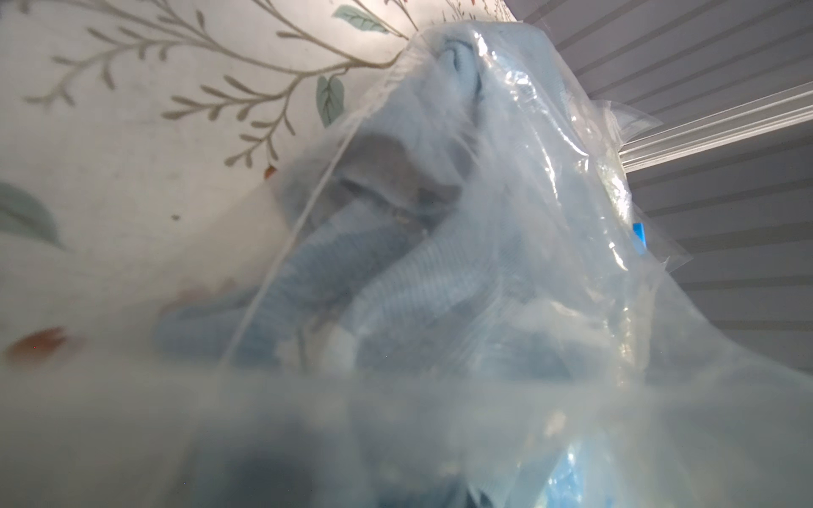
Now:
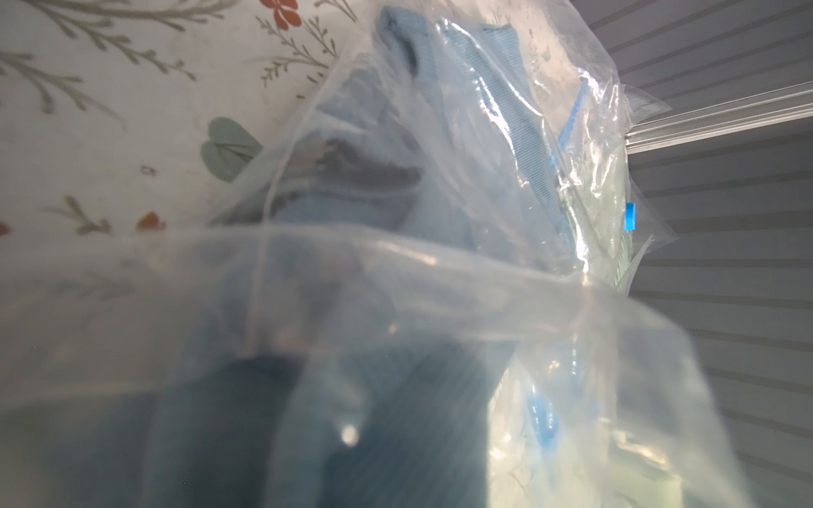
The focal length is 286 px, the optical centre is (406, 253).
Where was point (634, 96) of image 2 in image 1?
[622, 113]
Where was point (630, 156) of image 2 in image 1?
[628, 175]
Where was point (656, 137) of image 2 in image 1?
[650, 154]
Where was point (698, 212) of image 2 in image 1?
[709, 229]
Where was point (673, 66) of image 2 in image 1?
[659, 77]
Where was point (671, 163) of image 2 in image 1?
[670, 179]
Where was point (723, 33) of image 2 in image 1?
[711, 37]
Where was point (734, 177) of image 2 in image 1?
[744, 188]
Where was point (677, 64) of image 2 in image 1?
[664, 74]
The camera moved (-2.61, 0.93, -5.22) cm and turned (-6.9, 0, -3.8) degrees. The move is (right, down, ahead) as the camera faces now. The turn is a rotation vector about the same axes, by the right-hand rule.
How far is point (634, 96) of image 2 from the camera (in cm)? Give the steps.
Match in image 1: (622, 113)
Lens distortion: small, but non-square pixels can throw off triangulation
Depth by eye ≈ 45.9 cm
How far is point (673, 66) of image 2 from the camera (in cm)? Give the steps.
Match in image 1: (659, 77)
Lens distortion: small, but non-square pixels can throw off triangulation
Depth by eye ≈ 39.4 cm
